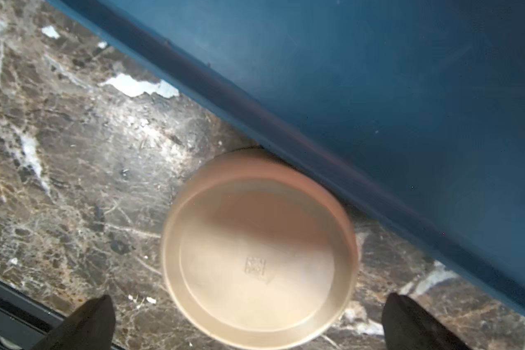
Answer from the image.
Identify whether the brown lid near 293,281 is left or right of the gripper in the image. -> right
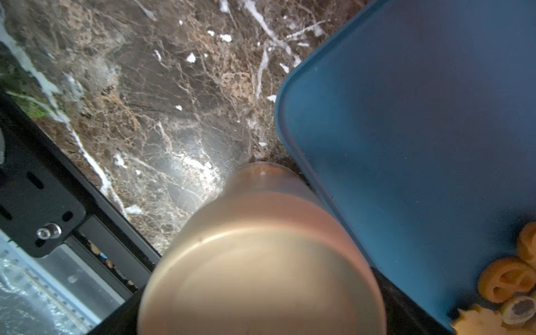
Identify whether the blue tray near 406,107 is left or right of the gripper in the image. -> right
